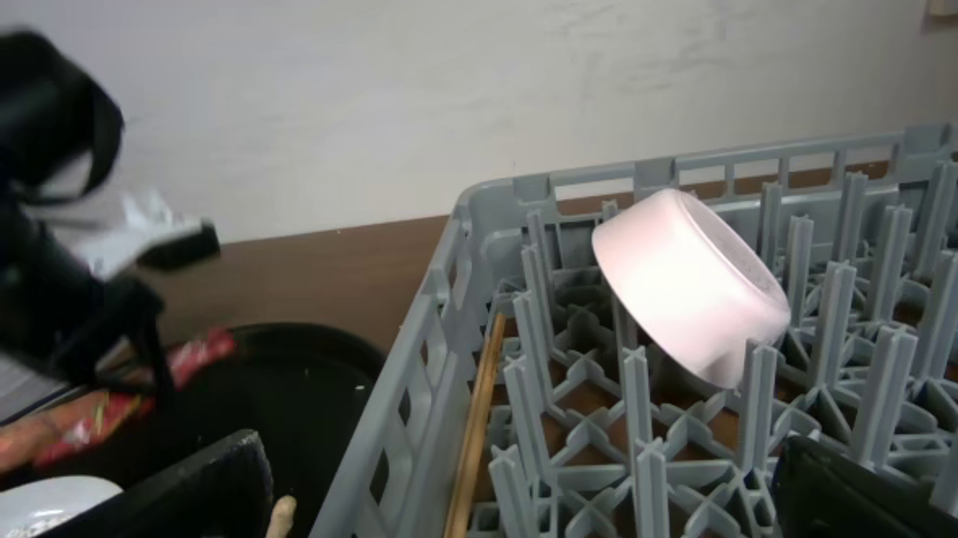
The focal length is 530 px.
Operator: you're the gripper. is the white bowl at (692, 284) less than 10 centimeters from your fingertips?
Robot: nope
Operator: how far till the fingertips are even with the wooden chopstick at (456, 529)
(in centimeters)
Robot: 9.9 centimeters
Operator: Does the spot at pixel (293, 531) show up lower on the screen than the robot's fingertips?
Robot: yep
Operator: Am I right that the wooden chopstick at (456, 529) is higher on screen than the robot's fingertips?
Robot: nope
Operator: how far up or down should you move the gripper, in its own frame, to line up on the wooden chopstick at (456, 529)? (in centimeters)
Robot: 14.0 centimeters down
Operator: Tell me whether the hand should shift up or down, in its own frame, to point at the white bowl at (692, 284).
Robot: down
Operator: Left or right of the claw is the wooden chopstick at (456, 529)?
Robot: left
